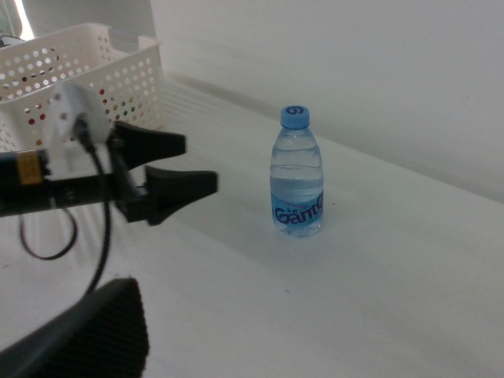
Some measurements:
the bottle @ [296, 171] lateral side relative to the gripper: left
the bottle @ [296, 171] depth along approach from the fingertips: 42.1 centimeters
